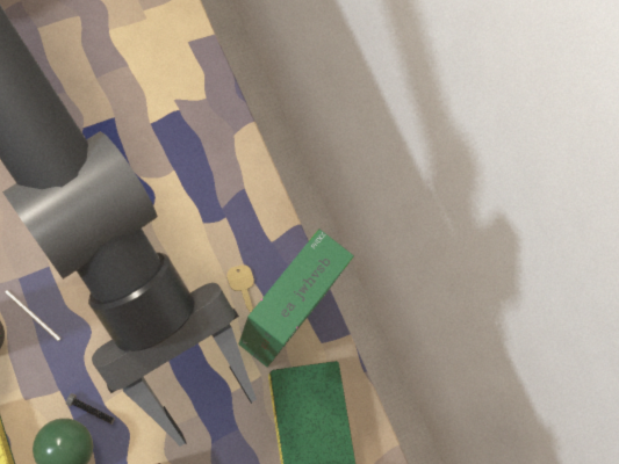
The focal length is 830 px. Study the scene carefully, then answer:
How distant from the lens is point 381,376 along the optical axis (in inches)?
62.35

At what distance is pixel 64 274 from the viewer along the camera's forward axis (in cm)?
61.2

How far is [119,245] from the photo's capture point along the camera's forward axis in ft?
2.042

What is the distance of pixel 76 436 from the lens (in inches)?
30.12

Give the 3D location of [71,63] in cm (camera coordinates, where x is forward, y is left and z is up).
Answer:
(92.1, 26.4, 18.7)

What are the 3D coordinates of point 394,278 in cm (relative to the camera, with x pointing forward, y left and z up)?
(142.6, -14.4, -8.0)

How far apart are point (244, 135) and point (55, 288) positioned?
0.263 meters

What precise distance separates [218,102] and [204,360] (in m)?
0.287

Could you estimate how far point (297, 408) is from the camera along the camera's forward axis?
2.690 ft

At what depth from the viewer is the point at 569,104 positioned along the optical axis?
765mm

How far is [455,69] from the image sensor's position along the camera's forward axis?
3.093 feet

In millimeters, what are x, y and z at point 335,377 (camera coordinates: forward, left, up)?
(833, -26, -146)

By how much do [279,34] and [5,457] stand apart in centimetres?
98.2

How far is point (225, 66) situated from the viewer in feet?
3.095

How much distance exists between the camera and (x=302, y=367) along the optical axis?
832 mm
